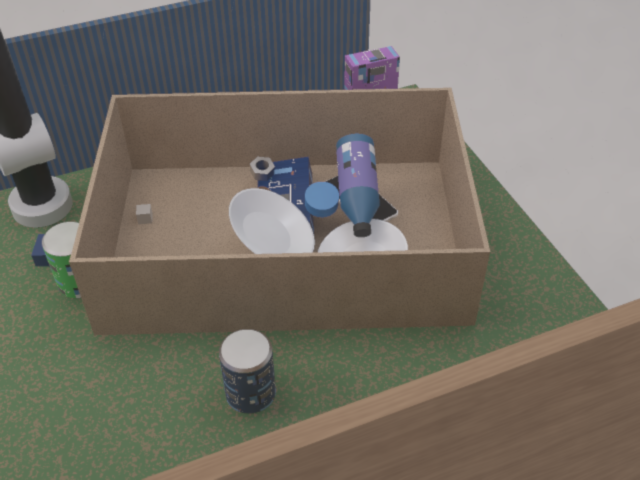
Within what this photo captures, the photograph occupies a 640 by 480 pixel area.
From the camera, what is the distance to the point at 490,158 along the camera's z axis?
108.16 inches

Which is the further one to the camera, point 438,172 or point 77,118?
point 77,118

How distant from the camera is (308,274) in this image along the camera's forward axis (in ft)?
3.885

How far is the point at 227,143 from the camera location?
1506 millimetres

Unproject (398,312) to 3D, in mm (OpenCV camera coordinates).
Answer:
(121, 112, 1253)

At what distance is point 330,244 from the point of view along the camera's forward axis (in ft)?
4.478

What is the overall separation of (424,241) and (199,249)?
38.9 cm

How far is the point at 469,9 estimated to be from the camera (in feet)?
11.225

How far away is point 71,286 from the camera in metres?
1.301

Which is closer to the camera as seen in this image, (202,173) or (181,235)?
(181,235)

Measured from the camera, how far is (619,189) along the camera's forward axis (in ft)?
8.641

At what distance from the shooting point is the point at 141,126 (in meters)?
1.473

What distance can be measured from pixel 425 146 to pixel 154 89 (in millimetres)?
648

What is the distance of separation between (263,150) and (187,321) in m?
0.408

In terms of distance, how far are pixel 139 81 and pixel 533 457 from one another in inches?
50.64

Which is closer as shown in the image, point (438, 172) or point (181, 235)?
point (181, 235)

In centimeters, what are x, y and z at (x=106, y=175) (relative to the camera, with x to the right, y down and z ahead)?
(-35.5, -10.7, 134.8)
